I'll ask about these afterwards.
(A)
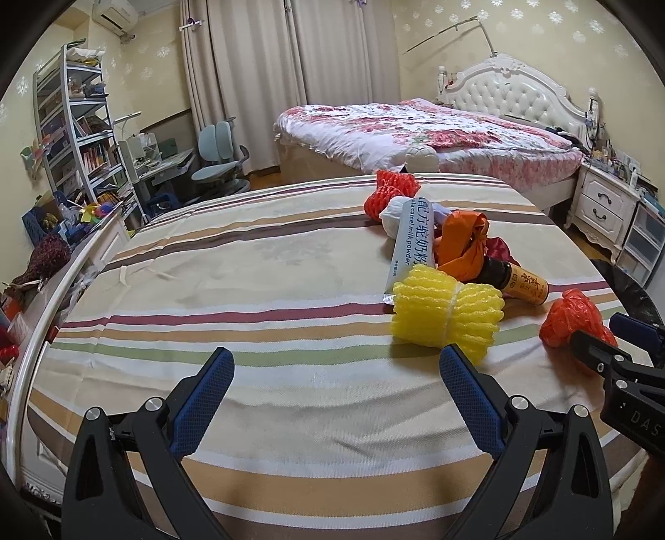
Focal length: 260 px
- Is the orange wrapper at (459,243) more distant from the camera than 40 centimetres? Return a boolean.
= false
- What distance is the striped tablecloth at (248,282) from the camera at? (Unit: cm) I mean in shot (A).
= 23.7
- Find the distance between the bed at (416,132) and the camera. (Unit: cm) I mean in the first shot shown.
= 71.9
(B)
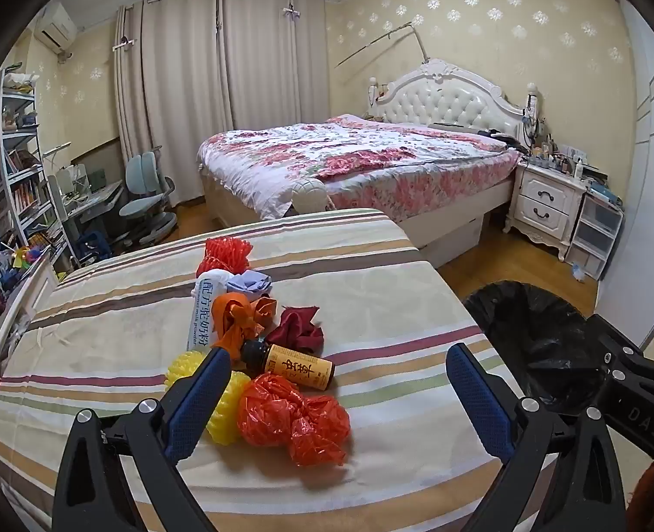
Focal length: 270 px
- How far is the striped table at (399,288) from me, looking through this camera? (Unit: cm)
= 29.1
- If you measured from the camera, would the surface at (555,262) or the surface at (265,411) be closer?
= surface at (265,411)
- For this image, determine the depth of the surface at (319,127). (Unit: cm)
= 214.8
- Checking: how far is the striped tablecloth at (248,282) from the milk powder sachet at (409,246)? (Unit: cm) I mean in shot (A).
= 15.2
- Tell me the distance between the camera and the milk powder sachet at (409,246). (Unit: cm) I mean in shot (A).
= 19.4
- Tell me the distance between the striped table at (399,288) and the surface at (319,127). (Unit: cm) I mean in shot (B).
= 224.8
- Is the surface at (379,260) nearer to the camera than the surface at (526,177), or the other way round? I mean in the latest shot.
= surface at (379,260)
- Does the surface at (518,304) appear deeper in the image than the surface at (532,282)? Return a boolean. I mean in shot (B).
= false
